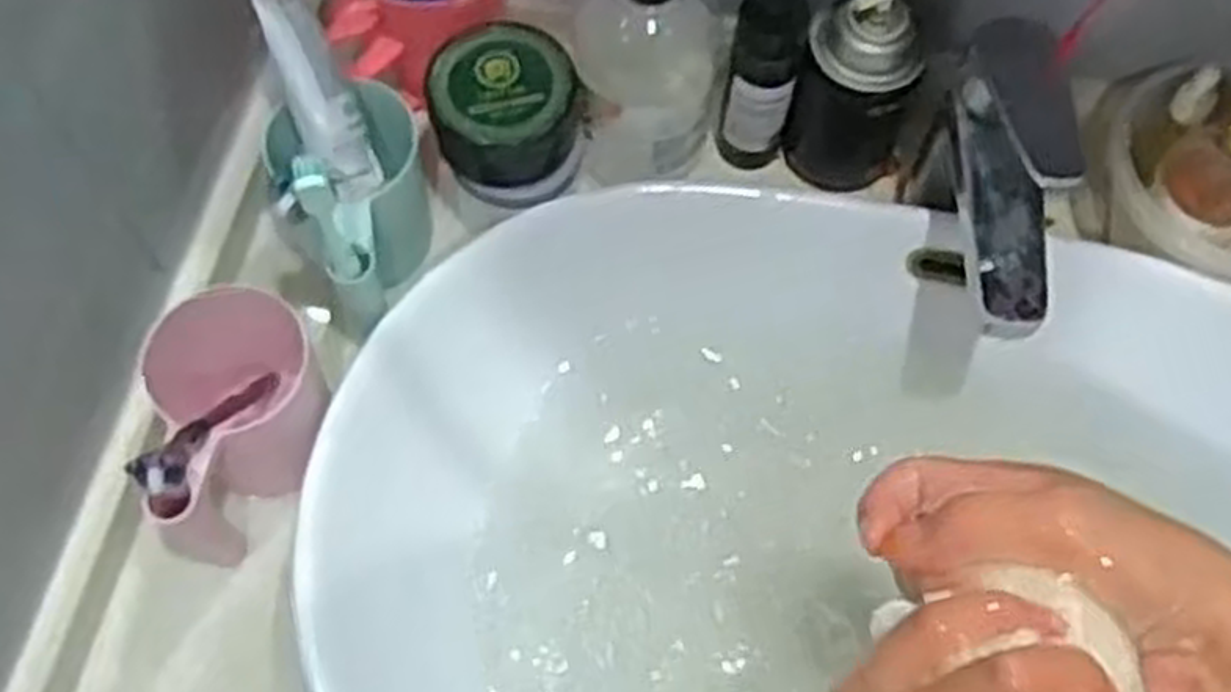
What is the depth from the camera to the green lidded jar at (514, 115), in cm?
65.6
